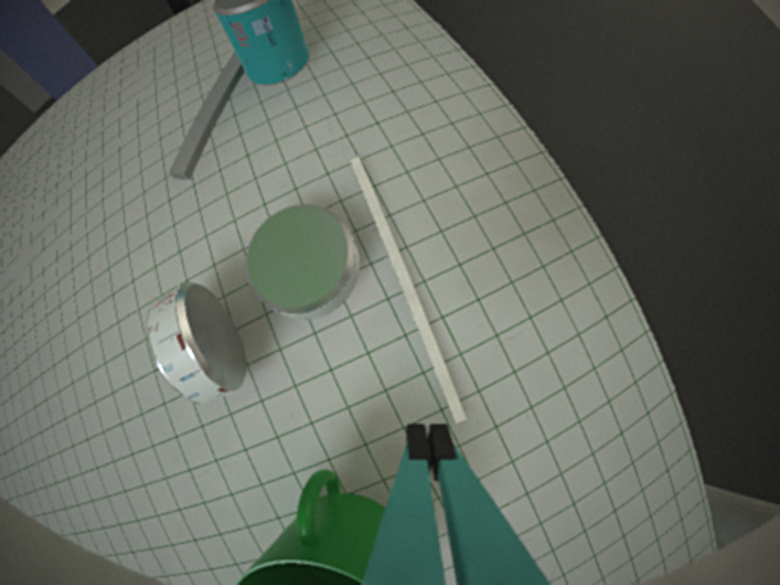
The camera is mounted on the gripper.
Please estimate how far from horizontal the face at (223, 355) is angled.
90°
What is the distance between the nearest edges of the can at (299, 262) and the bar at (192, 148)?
12.5 cm
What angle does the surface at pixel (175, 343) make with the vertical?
79°
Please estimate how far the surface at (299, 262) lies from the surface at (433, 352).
11.6 cm
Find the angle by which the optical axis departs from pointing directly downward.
13°
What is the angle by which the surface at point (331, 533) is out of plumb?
1°
